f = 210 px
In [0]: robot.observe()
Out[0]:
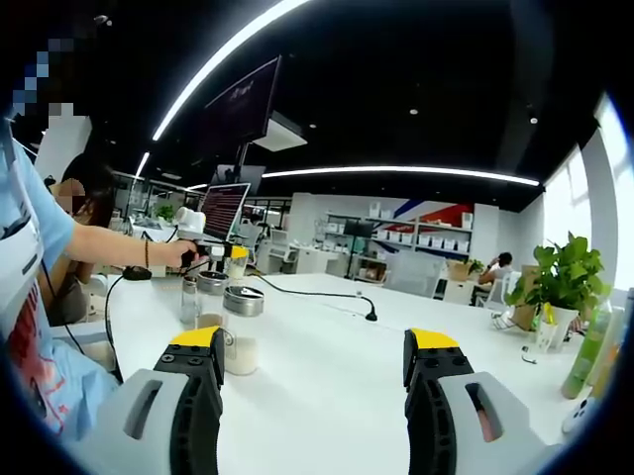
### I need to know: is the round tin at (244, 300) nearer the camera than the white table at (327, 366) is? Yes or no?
Yes

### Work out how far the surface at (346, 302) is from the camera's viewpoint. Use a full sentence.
The camera is separated from the surface at (346, 302) by 28.8 inches.

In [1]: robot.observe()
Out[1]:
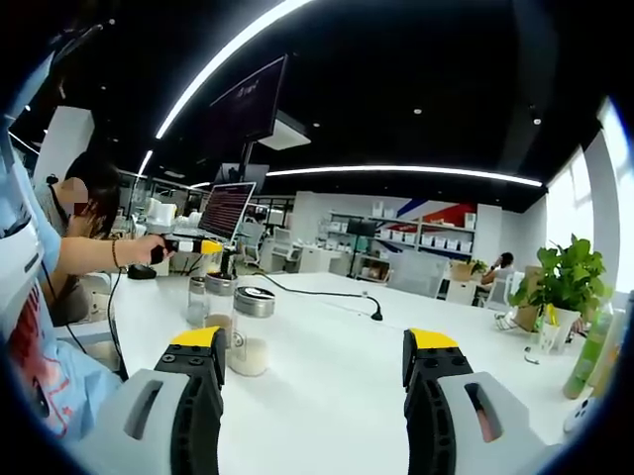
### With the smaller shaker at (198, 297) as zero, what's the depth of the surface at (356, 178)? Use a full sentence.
The offset in depth of the surface at (356, 178) relative to the smaller shaker at (198, 297) is 197.8 inches.

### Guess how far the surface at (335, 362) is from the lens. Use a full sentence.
From the viewpoint of this photo, the surface at (335, 362) is 12.2 inches away.

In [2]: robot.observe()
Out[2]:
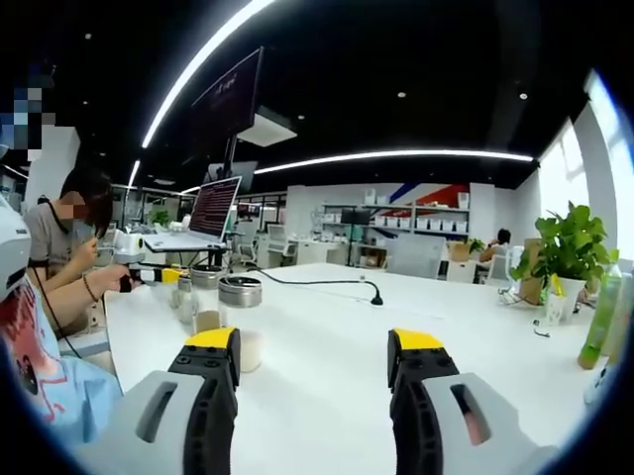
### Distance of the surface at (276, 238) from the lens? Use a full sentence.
The surface at (276, 238) is at a depth of 156.6 inches.

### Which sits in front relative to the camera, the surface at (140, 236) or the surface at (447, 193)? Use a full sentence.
Measured from the camera, the closer of the surface at (140, 236) and the surface at (447, 193) is the surface at (140, 236).

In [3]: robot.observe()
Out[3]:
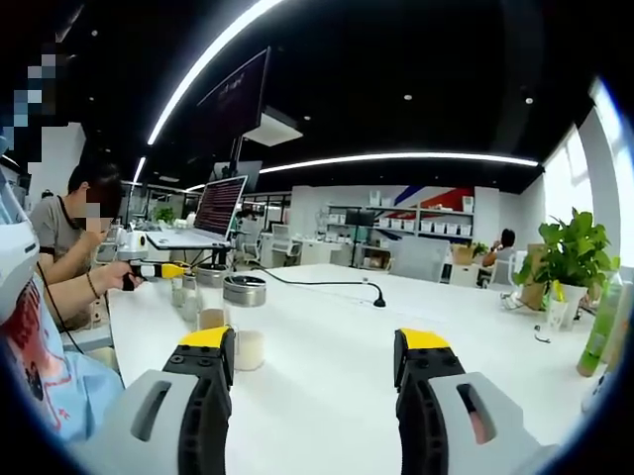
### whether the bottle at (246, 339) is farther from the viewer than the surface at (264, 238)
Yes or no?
No

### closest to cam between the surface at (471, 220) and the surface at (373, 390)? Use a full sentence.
Between the surface at (471, 220) and the surface at (373, 390), the one closer to the camera is the surface at (373, 390).

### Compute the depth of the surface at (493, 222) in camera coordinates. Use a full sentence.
Looking through the camera, the surface at (493, 222) is about 138.1 inches away.

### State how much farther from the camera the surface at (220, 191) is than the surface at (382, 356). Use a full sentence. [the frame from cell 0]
The offset in depth of the surface at (220, 191) relative to the surface at (382, 356) is 18.4 inches.

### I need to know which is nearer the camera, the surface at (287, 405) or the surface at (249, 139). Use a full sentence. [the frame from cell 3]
Comparing how far the surface at (287, 405) and the surface at (249, 139) are from the camera, the nearer is the surface at (287, 405).

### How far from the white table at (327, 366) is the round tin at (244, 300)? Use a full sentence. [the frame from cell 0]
Between the round tin at (244, 300) and the white table at (327, 366), the distance is 7.4 inches.

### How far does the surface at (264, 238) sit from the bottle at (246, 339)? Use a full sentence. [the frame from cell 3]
The bottle at (246, 339) and the surface at (264, 238) are 158.6 inches apart.

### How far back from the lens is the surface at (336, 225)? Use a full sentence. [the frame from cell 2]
The distance between the lens and the surface at (336, 225) is 221.7 inches.

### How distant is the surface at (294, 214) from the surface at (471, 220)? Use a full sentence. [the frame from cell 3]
The distance separating the surface at (471, 220) and the surface at (294, 214) is roughly 182.1 inches.

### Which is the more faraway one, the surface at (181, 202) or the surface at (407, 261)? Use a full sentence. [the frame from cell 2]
Out of the surface at (181, 202) and the surface at (407, 261), the one further from the camera is the surface at (181, 202).

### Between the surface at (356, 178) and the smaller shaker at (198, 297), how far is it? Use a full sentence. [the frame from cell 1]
Measured point to point, the smaller shaker at (198, 297) and the surface at (356, 178) are 214.4 inches apart.

